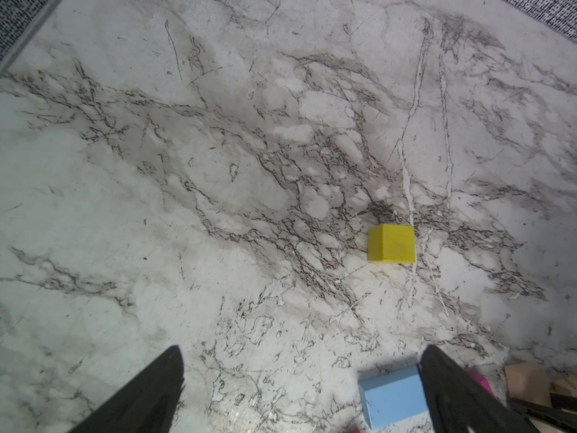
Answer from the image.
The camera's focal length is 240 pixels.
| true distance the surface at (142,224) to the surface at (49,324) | 3.7 inches |
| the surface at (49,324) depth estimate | 7.6 inches |
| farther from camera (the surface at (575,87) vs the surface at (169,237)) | the surface at (575,87) |
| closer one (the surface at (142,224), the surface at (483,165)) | the surface at (142,224) |
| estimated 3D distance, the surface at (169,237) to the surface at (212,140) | 3.6 inches |
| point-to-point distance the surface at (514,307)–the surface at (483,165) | 5.6 inches |
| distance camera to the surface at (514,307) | 9.1 inches |
